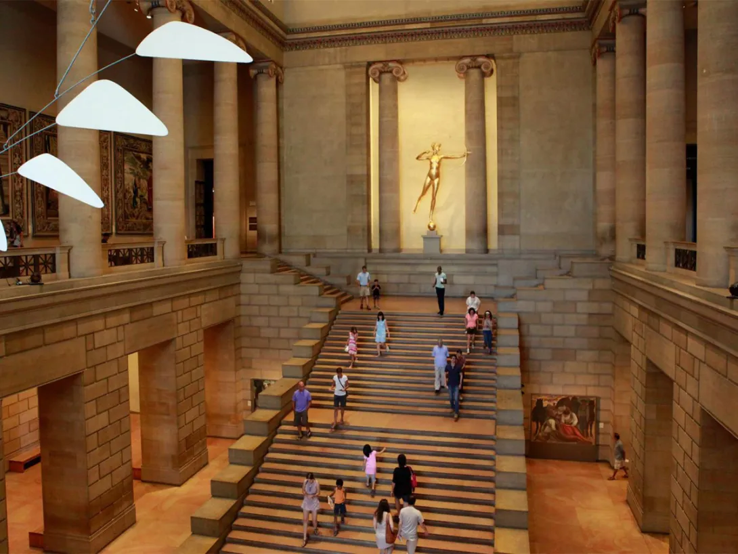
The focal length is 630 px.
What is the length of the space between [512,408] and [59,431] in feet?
32.2

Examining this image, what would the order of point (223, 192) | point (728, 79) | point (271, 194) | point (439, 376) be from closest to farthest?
point (728, 79) < point (439, 376) < point (223, 192) < point (271, 194)

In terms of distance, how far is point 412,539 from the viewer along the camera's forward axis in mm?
10555

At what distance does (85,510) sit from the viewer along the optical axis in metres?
13.1

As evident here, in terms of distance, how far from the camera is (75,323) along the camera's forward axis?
12.8 metres

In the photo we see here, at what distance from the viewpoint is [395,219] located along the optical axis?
2527cm

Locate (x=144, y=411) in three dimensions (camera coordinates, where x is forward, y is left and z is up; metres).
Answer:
(16.78, 6.02, -3.60)

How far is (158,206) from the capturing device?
55.9ft

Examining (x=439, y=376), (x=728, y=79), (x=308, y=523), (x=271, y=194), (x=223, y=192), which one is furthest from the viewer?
(x=271, y=194)

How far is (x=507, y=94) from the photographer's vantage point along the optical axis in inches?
943

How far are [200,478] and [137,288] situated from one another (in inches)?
226

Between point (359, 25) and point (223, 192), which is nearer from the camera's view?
point (223, 192)

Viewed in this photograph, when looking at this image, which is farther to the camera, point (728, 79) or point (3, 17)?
point (3, 17)

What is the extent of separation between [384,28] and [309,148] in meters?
5.55

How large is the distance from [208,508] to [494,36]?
19548 millimetres

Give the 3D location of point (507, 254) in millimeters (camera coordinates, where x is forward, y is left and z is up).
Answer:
(24047, -5322, 846)

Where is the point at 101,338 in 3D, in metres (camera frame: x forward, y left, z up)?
(13.62, 5.83, -1.33)

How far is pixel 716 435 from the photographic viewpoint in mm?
10281

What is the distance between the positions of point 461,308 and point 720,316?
11458 mm

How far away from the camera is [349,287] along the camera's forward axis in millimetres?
23625

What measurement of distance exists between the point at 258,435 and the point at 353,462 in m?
2.49

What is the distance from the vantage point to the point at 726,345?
922 centimetres
